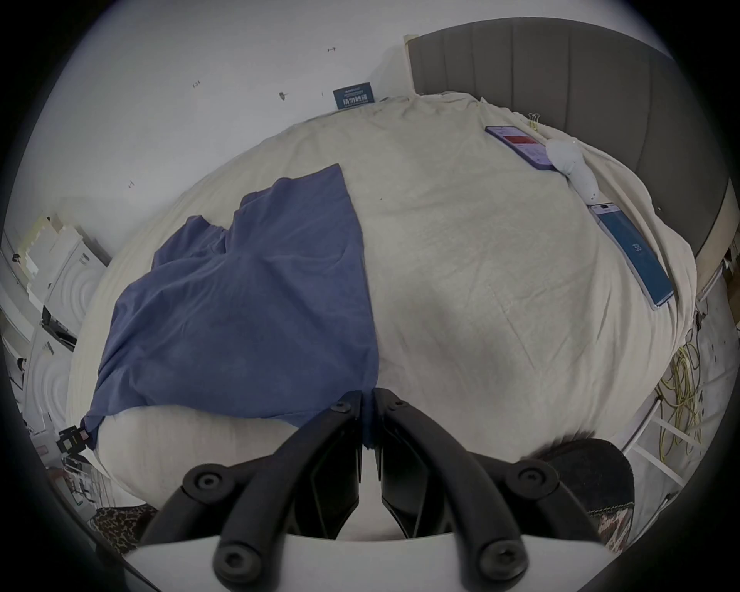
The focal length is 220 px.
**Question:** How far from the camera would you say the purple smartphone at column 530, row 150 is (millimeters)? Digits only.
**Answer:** 241

